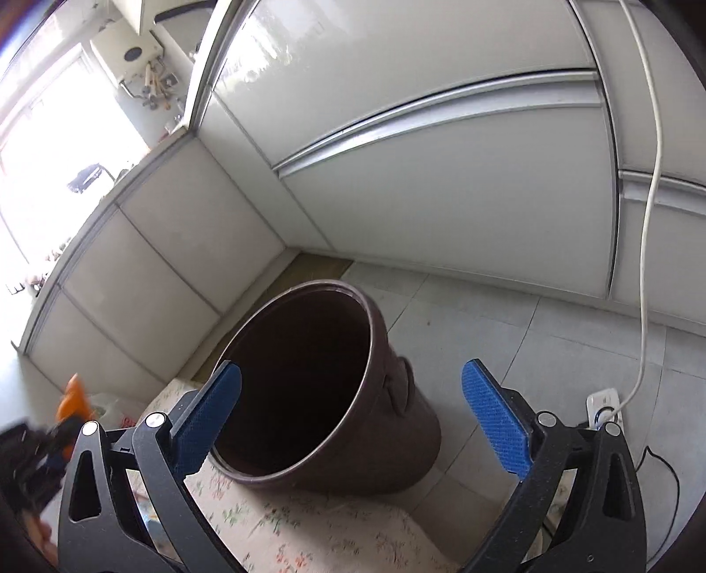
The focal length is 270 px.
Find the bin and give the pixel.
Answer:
(353,445)

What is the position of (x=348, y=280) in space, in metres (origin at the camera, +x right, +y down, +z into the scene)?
(-0.016, -0.024, 0.868)

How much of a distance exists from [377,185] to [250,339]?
342 millimetres

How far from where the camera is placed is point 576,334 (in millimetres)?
356

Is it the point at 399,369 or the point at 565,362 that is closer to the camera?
the point at 399,369

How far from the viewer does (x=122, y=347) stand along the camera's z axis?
2.507 feet

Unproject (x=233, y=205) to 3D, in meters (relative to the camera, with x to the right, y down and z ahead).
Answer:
(-0.476, -0.327, 0.971)

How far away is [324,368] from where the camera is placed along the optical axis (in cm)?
42.4

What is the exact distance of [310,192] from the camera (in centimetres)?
65.1

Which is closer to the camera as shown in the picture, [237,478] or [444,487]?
[237,478]

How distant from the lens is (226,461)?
21.9 centimetres

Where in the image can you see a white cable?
(646, 225)

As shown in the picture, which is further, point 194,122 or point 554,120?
point 194,122

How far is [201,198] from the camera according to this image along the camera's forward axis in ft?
2.916

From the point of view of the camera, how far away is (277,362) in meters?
0.394

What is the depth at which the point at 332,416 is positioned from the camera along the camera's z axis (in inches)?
17.46

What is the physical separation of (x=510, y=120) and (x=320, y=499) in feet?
1.638

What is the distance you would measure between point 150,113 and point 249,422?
5.644 feet

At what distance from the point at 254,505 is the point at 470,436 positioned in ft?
1.112
